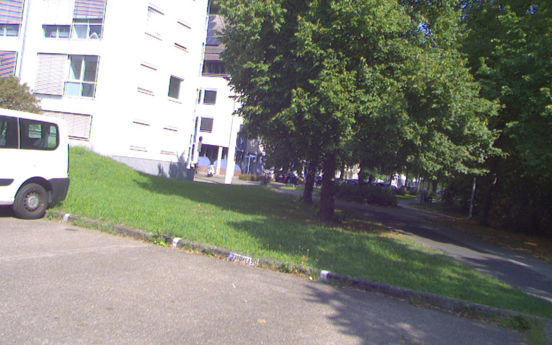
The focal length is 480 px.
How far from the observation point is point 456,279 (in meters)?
8.33

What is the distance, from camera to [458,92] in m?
10.7

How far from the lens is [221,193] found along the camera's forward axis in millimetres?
21896

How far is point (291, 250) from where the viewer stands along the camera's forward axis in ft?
28.1

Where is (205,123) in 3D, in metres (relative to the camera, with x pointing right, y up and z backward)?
(-8.32, 5.57, -56.50)

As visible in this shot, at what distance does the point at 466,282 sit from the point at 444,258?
2671mm

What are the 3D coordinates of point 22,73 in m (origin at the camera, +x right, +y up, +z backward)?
(-14.62, 5.51, -26.73)

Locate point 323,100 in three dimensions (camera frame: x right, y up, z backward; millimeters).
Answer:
(1128, 1674, -11710)

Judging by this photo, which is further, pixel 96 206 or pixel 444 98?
pixel 444 98

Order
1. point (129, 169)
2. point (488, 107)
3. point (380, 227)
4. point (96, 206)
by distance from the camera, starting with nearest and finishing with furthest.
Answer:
point (96, 206) < point (488, 107) < point (380, 227) < point (129, 169)

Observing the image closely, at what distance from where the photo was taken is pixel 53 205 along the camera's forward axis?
9756 mm

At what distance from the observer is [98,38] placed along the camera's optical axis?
81.7 feet

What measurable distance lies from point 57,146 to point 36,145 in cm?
37

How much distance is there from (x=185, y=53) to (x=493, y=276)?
2361cm

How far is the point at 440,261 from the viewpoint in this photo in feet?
33.0

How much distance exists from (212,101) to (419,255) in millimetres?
55455

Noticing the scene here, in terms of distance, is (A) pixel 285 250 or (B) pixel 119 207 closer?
(A) pixel 285 250

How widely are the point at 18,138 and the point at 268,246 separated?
481 centimetres

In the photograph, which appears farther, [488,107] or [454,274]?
[488,107]

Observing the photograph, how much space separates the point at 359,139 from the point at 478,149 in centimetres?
335

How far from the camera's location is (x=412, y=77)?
11.5 meters

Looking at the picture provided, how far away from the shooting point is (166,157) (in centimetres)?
2851

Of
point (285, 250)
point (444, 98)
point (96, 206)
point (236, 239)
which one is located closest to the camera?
point (285, 250)
